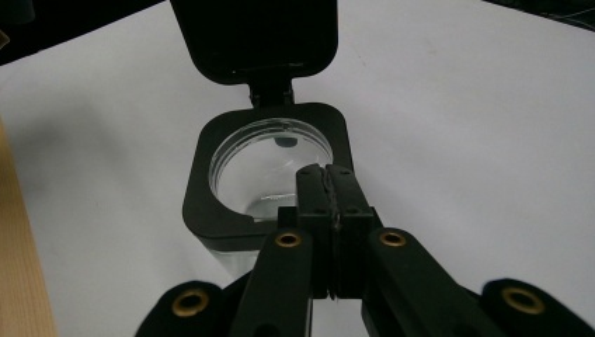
What distance is there between point x=89, y=111 and the black square collar located at x=199, y=204? Somewhere around 253 mm.
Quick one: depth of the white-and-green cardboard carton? I can't tell, because I don't see any white-and-green cardboard carton.
What is the distance between the camera and point x=382, y=180? Maybe 221 mm.
